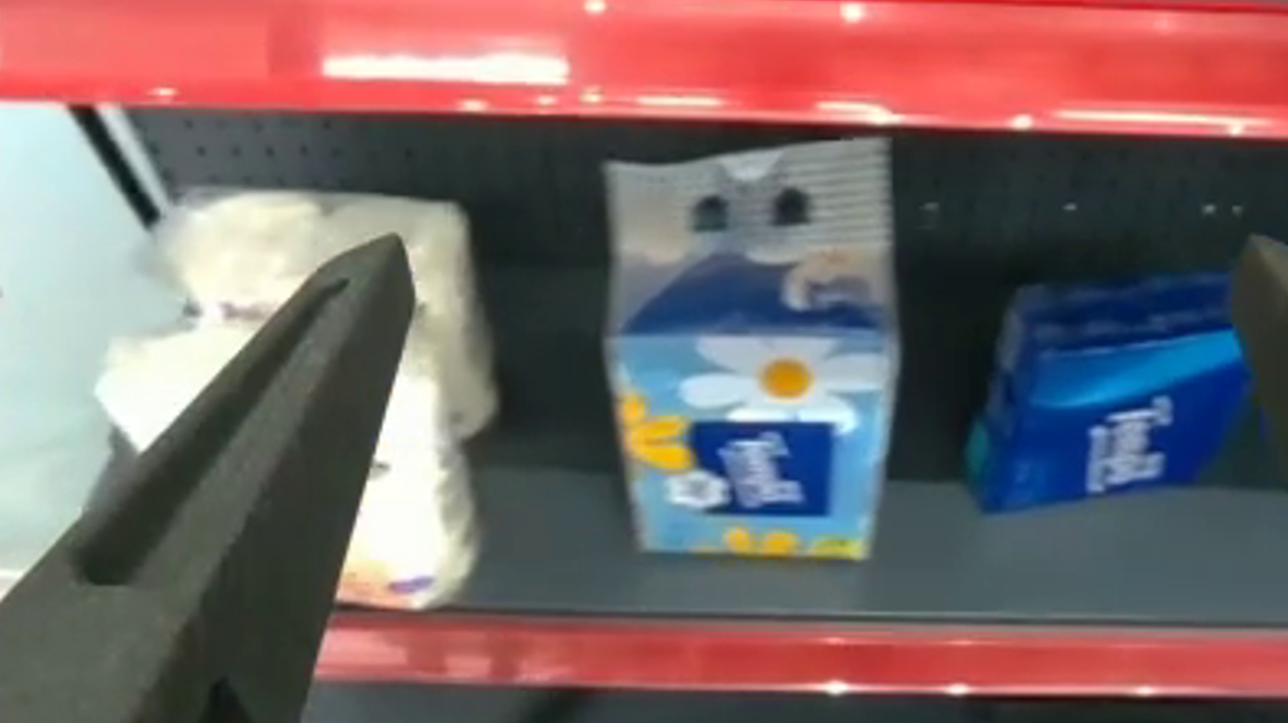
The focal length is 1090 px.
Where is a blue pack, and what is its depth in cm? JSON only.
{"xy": [1116, 387], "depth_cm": 58.6}
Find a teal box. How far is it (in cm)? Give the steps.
Position in the image: (753, 233)
Edge pixels: (609, 354), (897, 349)
Size in the image = sqrt((897 - 609)^2 + (354 - 349)^2) = 288 px
Physical size: about 13.5 cm
Depth = focal length * physical size / size in the image = 1090 * 13.5 / 288 = 51.1 cm
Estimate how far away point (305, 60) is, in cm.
32.6
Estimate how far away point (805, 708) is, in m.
0.983
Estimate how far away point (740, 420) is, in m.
0.545
